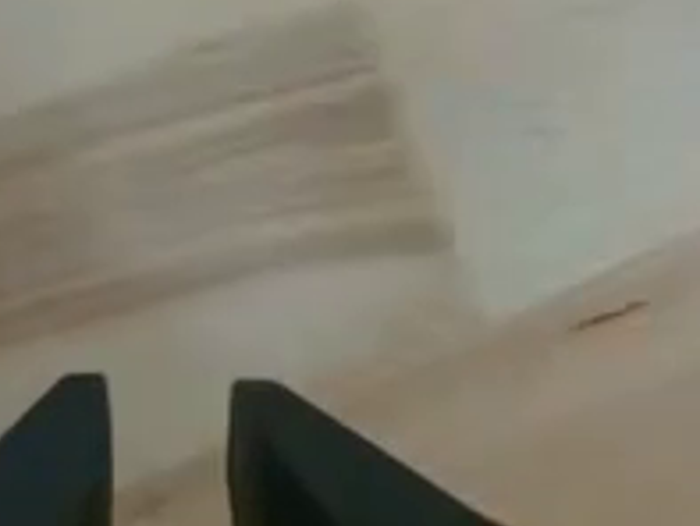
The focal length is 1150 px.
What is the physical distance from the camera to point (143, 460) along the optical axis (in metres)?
0.13

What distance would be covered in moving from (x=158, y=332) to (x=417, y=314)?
3.1cm

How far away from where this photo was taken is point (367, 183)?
0.460 ft

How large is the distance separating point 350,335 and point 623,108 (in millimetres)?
43

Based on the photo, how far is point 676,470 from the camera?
0.15 meters

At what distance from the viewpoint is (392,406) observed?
0.467ft

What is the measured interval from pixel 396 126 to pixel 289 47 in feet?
0.05

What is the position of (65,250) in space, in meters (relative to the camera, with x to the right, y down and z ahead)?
(-0.032, -0.001, 0.129)

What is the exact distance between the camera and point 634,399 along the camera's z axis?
152mm

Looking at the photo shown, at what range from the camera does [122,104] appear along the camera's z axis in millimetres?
130

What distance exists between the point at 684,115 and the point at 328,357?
53mm

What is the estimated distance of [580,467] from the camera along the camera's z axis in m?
0.15

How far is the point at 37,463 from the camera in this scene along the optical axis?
0.271ft

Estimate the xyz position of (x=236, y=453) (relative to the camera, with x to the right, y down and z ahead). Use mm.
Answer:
(-10, 16, 100)

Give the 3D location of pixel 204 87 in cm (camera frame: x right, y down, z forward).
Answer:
(-1.7, -2.0, 13.3)

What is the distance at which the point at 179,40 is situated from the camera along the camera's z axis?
0.13m

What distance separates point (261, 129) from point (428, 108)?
0.80 inches

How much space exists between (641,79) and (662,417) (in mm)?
41
